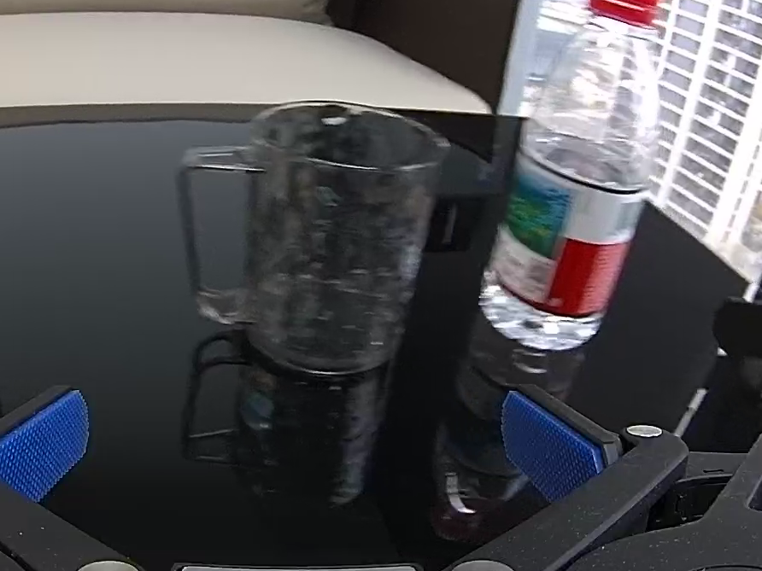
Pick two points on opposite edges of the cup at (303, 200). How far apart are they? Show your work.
Actual size ≈ 12.8 cm
Opposite edges: (265, 356), (328, 103)
Size in the image = √((328 - 265)² + (356 - 103)²) = 261 px
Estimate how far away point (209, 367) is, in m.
0.301
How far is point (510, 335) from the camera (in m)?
0.314
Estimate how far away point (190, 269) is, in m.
0.378
